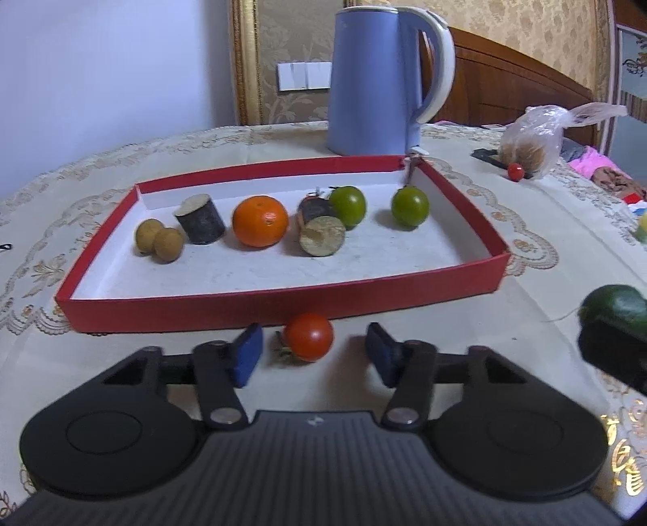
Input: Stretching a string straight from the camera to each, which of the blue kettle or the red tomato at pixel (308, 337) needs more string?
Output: the blue kettle
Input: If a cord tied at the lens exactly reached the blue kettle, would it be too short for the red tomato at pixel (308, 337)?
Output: no
